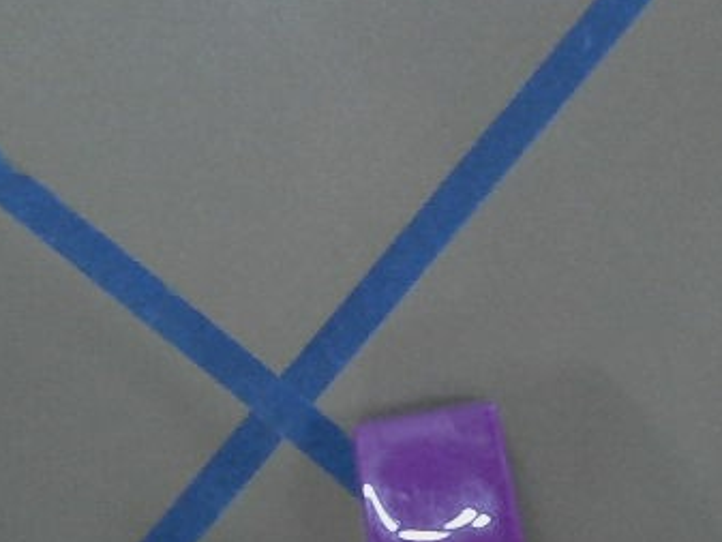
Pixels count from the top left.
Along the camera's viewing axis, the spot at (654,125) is 22.4 cm out.
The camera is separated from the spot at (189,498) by 22.6 cm.
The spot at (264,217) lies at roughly 22.9 cm from the camera.
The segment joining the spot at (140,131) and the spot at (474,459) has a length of 10.6 cm.
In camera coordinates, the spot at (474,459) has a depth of 20.9 cm.
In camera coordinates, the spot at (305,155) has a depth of 22.9 cm.
